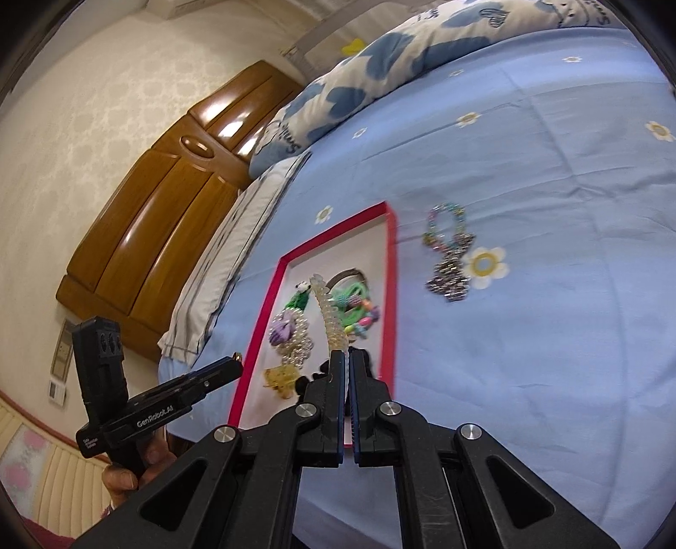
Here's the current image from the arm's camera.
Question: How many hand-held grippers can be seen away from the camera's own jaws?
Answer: Just one

Question: Can you tell how far the spot at 391,270 is from the camera?
Answer: Estimated at 0.267 m.

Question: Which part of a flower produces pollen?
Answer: The anther

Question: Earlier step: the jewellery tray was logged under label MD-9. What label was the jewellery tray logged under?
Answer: MD-9

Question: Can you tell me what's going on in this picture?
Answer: A gripper reaches over a shallow red-edged tray of beads and trinkets on a blue flowered bedsheet, with another hand-held gripper at the left.

Question: Depth to the wooden headboard at 176,198, please.
Answer: It's 0.918 m away.

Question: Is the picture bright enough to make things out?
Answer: Yes, the room is well lit and most things are easy to see.

